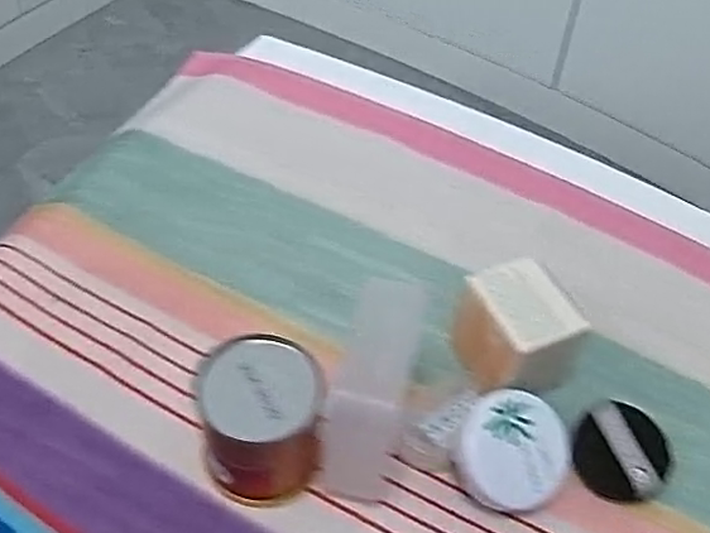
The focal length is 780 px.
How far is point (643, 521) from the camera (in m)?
0.351
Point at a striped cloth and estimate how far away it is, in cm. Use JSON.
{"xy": [202, 532], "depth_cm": 34.0}
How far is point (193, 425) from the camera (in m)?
0.373
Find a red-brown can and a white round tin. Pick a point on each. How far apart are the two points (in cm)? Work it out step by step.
Red-brown can: pixel (262, 418), depth: about 31.2 cm
White round tin: pixel (512, 450), depth: about 34.4 cm
Difference across the image: about 11.2 cm
Depth difference = 34.4 - 31.2 = 3.2 cm
Total distance = sqrt(difference across the image^2 + depth difference^2) = sqrt(11.2^2 + 3.2^2) = 11.6 cm
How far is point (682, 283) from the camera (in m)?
0.446
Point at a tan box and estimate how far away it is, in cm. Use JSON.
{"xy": [524, 326], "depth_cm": 35.5}
